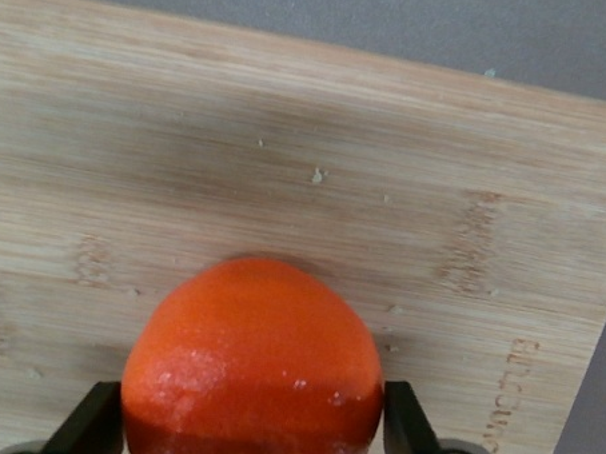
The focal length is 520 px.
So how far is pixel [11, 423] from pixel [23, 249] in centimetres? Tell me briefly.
Looks like 7.0 cm.
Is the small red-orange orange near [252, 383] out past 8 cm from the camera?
Yep.
